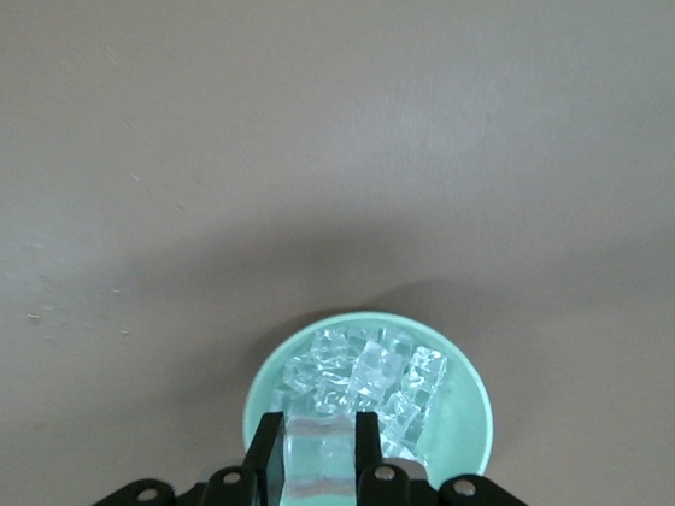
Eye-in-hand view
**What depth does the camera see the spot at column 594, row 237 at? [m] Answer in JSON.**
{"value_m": 0.278}

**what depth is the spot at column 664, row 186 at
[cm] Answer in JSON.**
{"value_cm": 27.2}

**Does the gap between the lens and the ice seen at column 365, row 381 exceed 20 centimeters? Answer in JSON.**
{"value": true}

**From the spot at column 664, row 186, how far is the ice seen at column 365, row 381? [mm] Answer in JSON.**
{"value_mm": 212}

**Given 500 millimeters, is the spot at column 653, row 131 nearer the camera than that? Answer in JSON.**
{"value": true}

